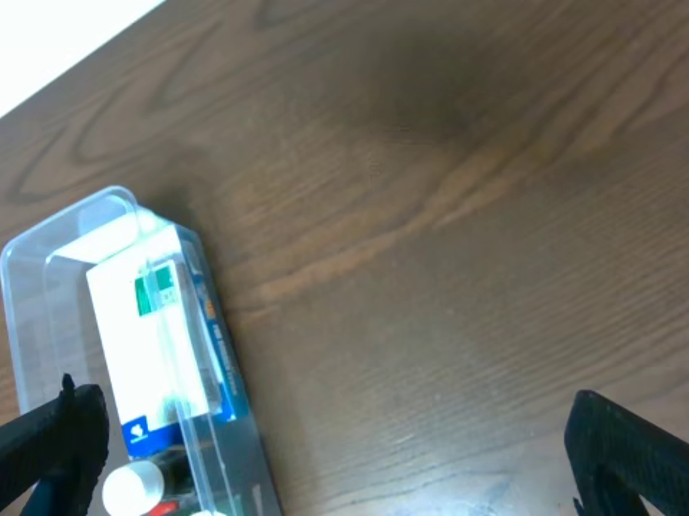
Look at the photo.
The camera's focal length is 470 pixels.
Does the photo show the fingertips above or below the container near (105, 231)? The fingertips appear below the container near (105, 231) in the photo.
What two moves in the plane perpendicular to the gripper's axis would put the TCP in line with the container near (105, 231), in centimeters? Go 18.8 cm to the left and 6.6 cm down.
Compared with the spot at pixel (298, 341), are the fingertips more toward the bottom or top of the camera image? The fingertips are nearer the bottom of the camera image than the spot at pixel (298, 341).
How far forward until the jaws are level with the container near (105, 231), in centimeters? Approx. 27.6 cm.
